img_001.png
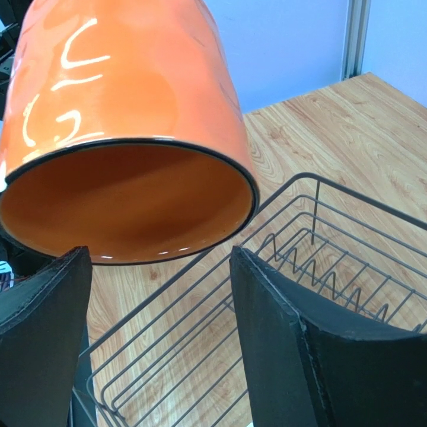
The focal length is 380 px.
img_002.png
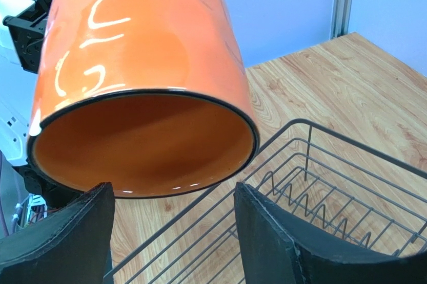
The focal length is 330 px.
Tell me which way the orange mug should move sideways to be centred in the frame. right
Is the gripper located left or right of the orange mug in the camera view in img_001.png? right
